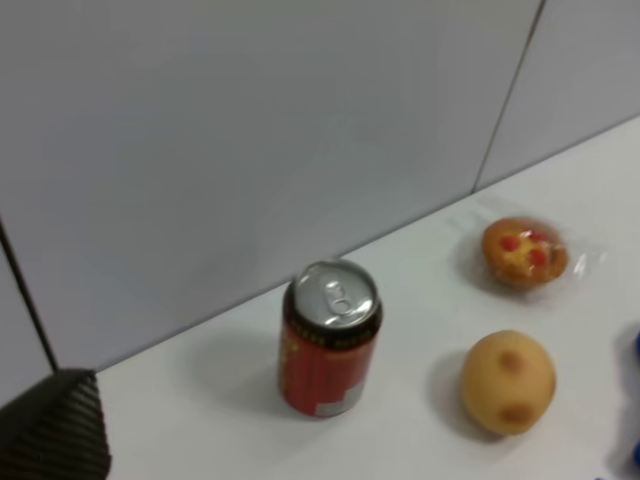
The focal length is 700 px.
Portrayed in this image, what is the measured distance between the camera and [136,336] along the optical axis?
50.7 centimetres

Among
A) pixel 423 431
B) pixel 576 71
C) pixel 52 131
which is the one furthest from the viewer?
pixel 576 71

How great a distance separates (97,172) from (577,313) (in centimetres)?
38.6

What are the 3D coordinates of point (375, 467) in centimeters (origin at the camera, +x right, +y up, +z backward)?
(3.6, -14.7, -45.7)

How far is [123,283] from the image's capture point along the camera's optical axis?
1.539 ft

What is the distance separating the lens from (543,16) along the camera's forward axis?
0.565m

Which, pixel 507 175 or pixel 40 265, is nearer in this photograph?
pixel 40 265

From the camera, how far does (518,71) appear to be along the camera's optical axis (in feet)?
1.955

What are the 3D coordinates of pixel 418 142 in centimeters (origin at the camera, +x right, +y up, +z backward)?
(8.0, 8.0, -56.7)

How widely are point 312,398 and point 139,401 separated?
117mm

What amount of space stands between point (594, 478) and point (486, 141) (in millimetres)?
300

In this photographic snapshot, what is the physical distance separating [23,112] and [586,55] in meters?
0.511

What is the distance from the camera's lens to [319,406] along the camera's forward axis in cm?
47.2

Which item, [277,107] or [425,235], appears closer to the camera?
[277,107]

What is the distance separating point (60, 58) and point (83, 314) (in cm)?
19.3

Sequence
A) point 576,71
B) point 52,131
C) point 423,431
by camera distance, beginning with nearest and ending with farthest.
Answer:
1. point 52,131
2. point 423,431
3. point 576,71

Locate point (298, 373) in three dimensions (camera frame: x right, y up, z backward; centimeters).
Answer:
(-1.4, -8.6, -45.4)

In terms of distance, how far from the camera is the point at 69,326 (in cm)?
46.5

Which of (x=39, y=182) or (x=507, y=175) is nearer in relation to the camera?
(x=39, y=182)

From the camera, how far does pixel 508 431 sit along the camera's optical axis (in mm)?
472

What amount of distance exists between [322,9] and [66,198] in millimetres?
182

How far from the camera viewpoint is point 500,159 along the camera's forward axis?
67.4 cm

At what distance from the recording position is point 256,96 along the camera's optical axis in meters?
0.422
